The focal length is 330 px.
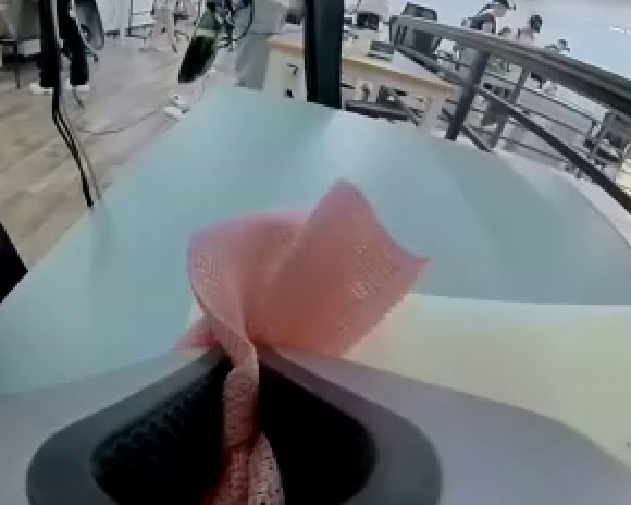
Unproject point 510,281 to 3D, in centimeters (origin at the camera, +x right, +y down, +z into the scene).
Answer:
(20.6, 3.6, 34.3)

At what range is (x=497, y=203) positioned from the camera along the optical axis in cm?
48.3

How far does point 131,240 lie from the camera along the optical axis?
231mm

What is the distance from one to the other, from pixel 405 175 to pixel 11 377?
0.475 meters

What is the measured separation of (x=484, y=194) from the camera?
49.1cm

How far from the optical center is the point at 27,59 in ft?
7.350

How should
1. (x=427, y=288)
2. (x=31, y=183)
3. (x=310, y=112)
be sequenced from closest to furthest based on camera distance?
(x=427, y=288), (x=310, y=112), (x=31, y=183)

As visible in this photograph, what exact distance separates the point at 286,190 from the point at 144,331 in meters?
0.212

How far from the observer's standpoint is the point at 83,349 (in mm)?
163

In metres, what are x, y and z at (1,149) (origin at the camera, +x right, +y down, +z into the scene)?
(-1.880, -0.548, 1.347)

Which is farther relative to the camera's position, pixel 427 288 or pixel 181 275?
pixel 427 288

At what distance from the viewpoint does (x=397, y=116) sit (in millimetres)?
1206

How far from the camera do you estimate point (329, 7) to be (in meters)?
0.472

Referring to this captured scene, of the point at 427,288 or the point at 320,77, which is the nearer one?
the point at 427,288

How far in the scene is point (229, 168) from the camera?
34.5cm

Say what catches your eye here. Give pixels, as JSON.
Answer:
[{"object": "cloth", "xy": [297, 264]}, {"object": "board", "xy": [571, 366]}]

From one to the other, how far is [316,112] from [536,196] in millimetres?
430
